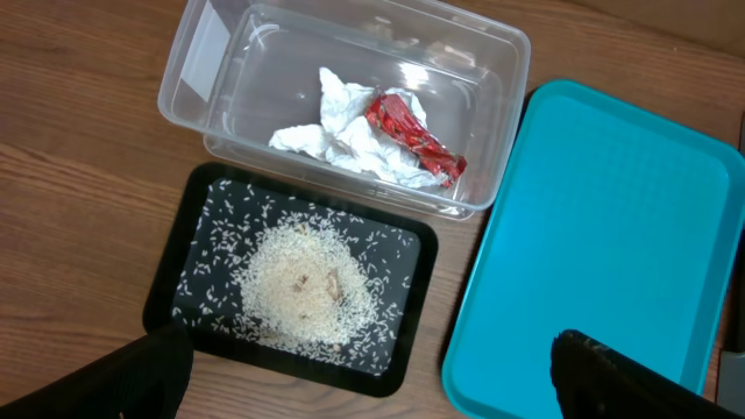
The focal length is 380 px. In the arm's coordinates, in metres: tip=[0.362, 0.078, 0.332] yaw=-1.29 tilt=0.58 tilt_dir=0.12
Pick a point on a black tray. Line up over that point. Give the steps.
Black tray: at (215, 342)
Where the gripper would land: (340, 273)
Gap right in the picture ≈ -0.133 m
Gap up in the picture ≈ -0.076 m
Picture right, in the arm's axes = (cos(yaw), sin(yaw)) = (cos(-1.29), sin(-1.29)) = (0.277, -0.961)
Picture up, in the arm's axes = (-sin(yaw), cos(yaw)) = (0.961, 0.277)
Move = gap right · picture right + gap up · picture up = -0.133 · (0.277, -0.961) + (-0.076) · (0.961, 0.277) = (-0.110, 0.107) m
Target = tip + move = (0.362, 0.078) + (-0.110, 0.107) = (0.252, 0.185) m
Length of the move = √((-0.110)² + 0.107²) = 0.153 m
Already lined up (within 0.02 m)? 0.153 ≥ 0.02, so no
